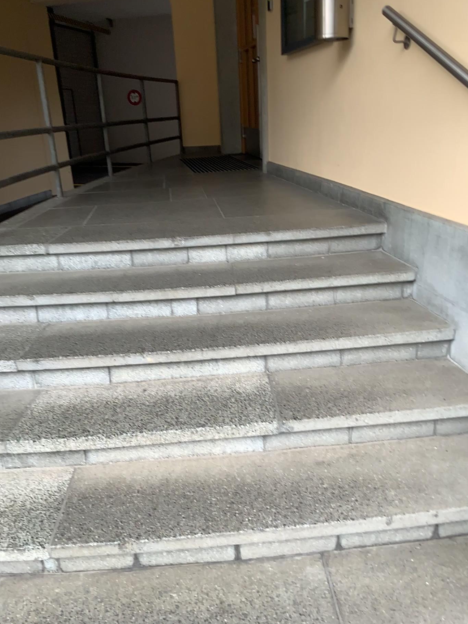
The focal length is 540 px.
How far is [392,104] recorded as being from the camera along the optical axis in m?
2.50

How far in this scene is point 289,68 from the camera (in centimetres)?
412

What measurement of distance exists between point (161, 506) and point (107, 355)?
0.66 meters

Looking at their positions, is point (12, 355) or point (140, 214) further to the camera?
point (140, 214)

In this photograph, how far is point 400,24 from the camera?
2.37 meters

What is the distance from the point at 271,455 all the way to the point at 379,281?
933mm

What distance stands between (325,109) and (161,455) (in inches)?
96.5

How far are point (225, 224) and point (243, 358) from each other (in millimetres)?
857

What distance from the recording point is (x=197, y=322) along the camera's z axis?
230cm

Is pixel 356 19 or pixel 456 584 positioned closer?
pixel 456 584

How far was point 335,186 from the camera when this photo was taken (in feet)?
11.2

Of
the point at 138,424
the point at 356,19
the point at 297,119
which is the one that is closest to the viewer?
the point at 138,424

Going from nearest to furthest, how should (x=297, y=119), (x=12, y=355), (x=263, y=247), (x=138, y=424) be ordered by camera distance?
(x=138, y=424)
(x=12, y=355)
(x=263, y=247)
(x=297, y=119)

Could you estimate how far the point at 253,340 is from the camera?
217 cm

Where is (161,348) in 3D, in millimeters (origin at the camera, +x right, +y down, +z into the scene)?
(-284, 141, 2137)

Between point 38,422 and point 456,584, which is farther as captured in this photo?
point 38,422

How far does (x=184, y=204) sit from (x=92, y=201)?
709 millimetres

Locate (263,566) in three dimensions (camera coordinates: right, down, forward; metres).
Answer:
(0.09, 0.76, 1.63)

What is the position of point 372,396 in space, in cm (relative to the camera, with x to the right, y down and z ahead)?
(50, 31, 198)

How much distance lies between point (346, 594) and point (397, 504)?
0.97 ft

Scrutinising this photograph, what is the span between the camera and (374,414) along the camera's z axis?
186 centimetres

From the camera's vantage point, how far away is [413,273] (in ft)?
7.84

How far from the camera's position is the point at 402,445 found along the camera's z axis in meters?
1.88
